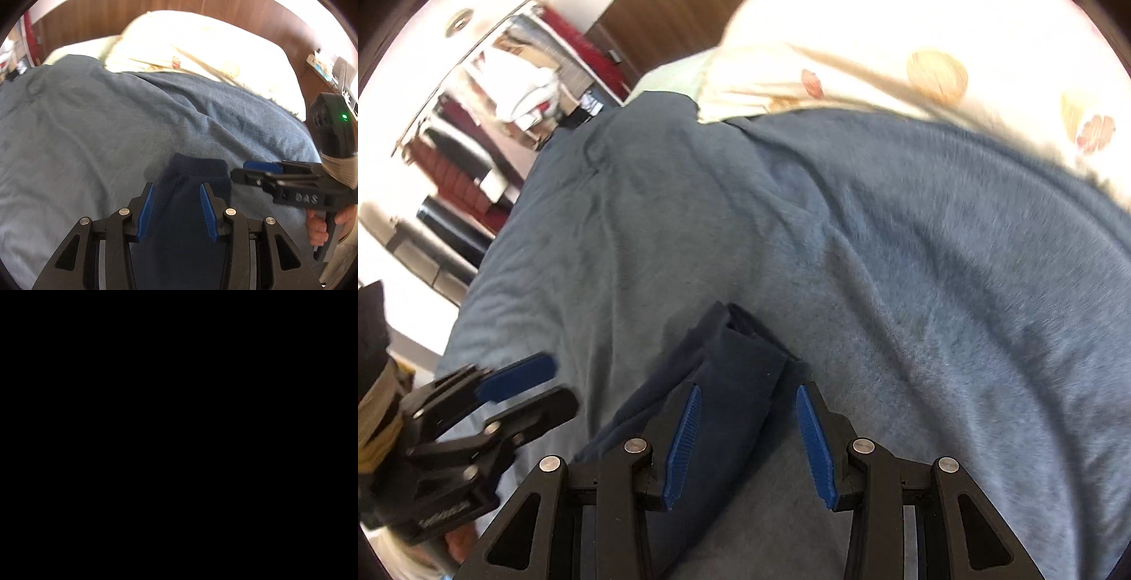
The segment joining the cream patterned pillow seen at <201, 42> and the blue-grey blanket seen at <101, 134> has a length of 31.2 cm.
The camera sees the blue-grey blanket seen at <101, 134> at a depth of 23.1 cm.
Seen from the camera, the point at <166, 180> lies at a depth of 20.6 cm.
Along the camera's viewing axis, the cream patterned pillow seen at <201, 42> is 25.5 cm out.
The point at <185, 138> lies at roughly 24.6 cm from the camera.
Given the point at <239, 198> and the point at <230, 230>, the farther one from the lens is the point at <239, 198>.
